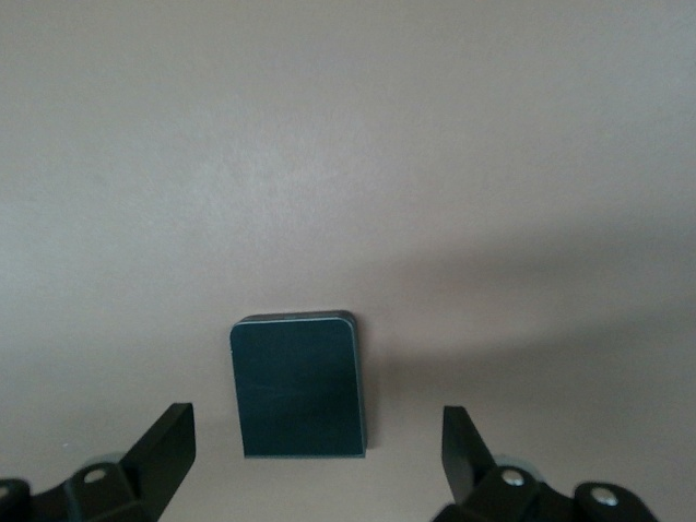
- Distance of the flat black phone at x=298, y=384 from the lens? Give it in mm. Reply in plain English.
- Looks like 236 mm.
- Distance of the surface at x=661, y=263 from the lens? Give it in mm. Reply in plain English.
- Looks like 218 mm.
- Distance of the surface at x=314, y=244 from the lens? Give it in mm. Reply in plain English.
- Looks like 242 mm.
